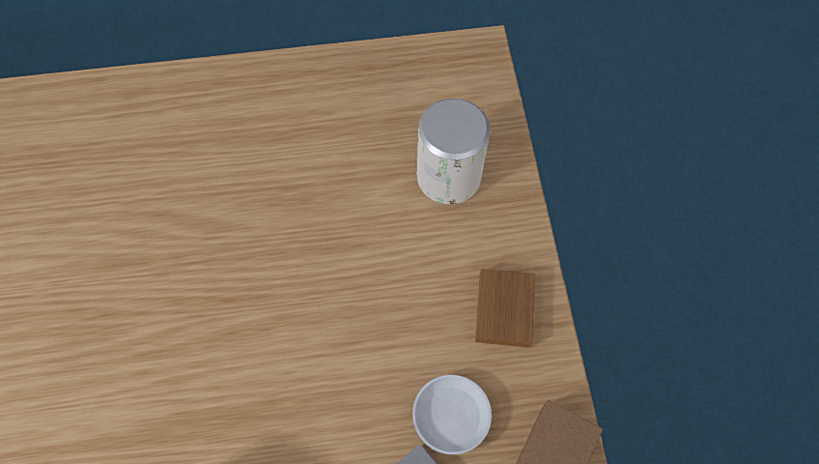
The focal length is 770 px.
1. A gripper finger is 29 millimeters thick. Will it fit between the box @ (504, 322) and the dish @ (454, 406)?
Yes
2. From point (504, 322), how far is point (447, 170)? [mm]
169 millimeters
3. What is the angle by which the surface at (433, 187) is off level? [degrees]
90°
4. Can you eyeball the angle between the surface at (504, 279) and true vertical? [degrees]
90°
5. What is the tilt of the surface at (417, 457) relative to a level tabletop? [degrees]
0°
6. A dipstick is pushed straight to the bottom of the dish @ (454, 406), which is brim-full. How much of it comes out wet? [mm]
12 millimeters
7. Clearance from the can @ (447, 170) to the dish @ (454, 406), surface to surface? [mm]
199 millimeters
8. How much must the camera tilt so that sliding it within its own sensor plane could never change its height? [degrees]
25°
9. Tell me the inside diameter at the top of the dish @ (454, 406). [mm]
74 millimeters
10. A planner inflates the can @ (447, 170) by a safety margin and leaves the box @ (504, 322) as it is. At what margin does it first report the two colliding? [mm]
87 millimeters
